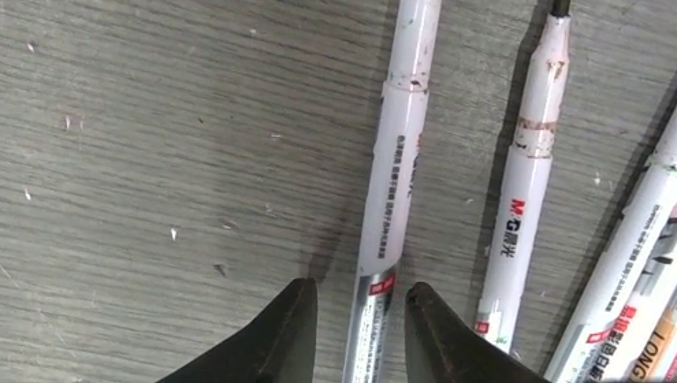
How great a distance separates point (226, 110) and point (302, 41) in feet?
0.076

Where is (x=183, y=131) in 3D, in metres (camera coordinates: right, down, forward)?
(-0.035, -0.013, 0.136)

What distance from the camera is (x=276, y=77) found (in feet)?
0.428

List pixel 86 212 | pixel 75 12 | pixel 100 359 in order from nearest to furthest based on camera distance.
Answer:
pixel 75 12 → pixel 86 212 → pixel 100 359

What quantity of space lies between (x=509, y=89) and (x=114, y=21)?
8.5 centimetres

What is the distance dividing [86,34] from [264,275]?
0.069 m

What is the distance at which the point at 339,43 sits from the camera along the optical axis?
12.7 cm

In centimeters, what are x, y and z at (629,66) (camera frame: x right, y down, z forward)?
(6.4, -2.8, 12.8)

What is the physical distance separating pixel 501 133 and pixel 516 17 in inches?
1.02

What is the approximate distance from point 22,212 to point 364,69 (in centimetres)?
8.9

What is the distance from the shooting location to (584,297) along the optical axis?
150 millimetres

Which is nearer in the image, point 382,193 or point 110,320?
point 382,193

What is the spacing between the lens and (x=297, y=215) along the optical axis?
14.5 centimetres

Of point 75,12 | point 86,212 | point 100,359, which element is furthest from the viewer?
point 100,359

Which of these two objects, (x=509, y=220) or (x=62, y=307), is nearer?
(x=509, y=220)

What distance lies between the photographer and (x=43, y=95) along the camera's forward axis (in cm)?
13.3

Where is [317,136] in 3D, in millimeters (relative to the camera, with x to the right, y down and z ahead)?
(-4, -12, 136)

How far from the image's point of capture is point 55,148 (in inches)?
5.44

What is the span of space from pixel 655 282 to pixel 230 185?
10.8 centimetres

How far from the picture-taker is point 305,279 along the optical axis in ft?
0.498

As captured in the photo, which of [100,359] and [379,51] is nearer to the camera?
[379,51]

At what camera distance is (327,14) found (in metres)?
0.125

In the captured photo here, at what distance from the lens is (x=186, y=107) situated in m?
0.134
